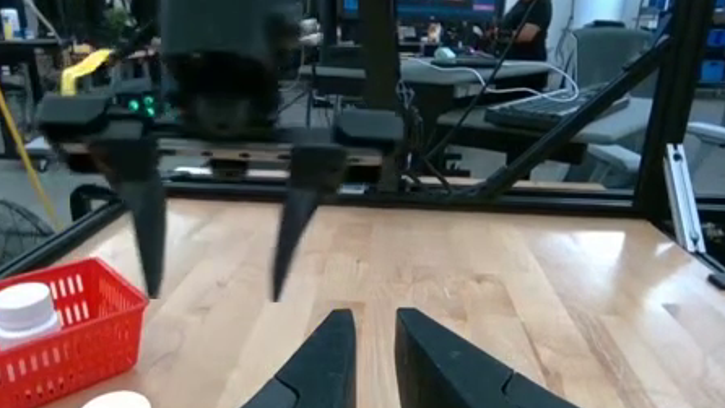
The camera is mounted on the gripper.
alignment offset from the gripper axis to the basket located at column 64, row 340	Left: 19 centimetres, down: 14 centimetres.
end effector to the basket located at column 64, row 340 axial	22 centimetres.
